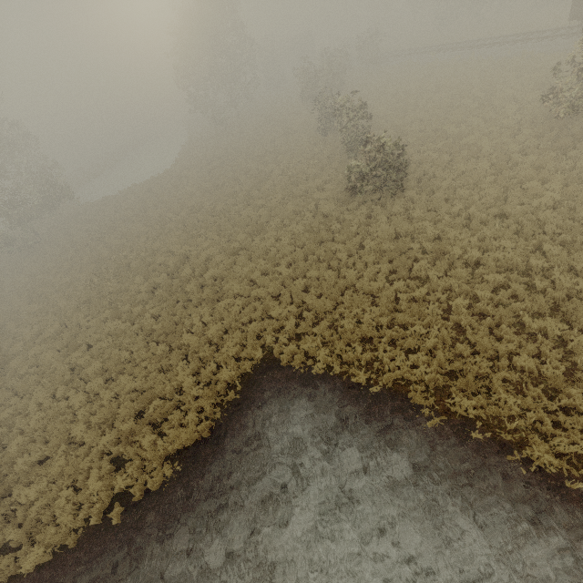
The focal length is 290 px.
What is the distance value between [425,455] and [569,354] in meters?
4.61

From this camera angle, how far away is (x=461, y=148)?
16359 millimetres

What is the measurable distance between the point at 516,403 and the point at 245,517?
7335 millimetres

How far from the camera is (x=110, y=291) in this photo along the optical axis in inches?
732

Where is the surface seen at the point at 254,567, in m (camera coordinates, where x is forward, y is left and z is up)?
(6.89, 0.87, -6.54)

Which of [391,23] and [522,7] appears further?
[391,23]

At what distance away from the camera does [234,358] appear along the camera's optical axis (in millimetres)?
11484

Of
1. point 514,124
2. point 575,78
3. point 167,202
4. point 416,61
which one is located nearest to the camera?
point 575,78

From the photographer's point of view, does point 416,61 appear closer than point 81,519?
No

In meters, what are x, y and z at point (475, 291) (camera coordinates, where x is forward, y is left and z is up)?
(9.41, -5.93, 0.01)

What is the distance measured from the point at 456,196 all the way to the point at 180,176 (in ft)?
97.1

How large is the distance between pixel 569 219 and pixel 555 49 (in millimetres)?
19806

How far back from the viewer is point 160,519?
827cm

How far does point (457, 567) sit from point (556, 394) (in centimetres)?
452

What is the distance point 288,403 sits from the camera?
31.0ft

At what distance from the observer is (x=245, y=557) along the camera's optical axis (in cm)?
708

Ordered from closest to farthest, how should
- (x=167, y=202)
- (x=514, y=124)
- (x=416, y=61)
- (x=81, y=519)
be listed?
1. (x=81, y=519)
2. (x=514, y=124)
3. (x=167, y=202)
4. (x=416, y=61)

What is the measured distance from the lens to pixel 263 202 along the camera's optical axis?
783 inches

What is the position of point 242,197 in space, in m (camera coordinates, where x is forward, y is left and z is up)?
(21.88, 3.66, 7.08)

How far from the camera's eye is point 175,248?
19.3 m

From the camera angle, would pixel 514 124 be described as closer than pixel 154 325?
No

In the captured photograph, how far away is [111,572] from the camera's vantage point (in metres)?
7.77
